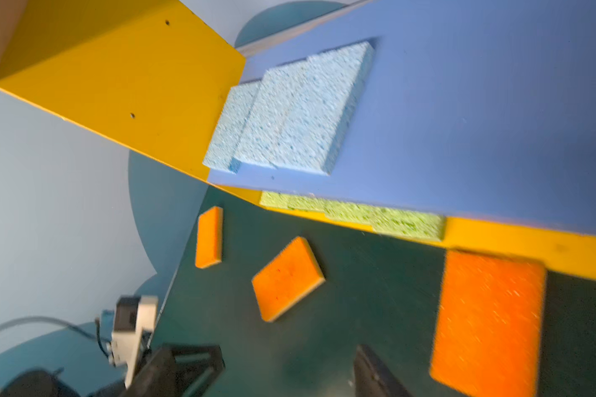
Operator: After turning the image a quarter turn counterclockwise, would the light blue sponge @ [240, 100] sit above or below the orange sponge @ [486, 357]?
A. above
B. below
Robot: B
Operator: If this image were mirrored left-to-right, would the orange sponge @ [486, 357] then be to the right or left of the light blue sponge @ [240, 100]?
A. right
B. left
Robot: B
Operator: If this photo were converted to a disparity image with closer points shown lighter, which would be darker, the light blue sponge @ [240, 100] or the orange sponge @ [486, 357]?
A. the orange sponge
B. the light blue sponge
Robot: B
